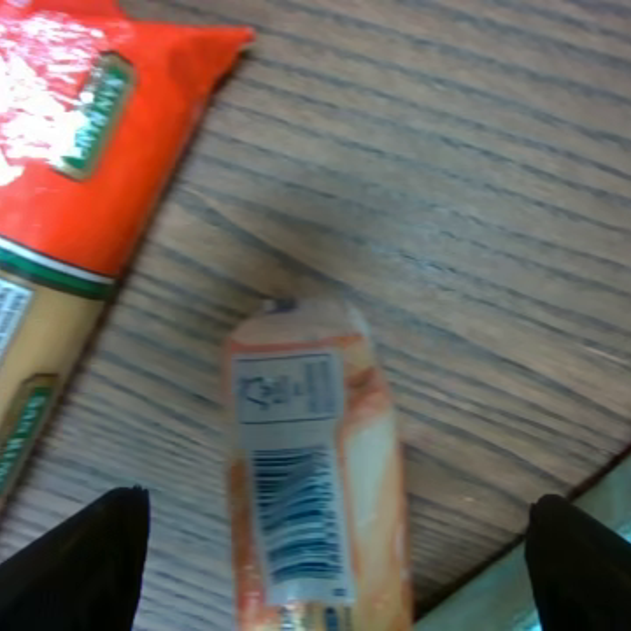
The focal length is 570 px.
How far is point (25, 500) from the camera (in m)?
0.14
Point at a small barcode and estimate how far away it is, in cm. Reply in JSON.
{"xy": [295, 489], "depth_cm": 9.2}
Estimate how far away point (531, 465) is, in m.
0.15
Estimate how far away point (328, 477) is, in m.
0.09
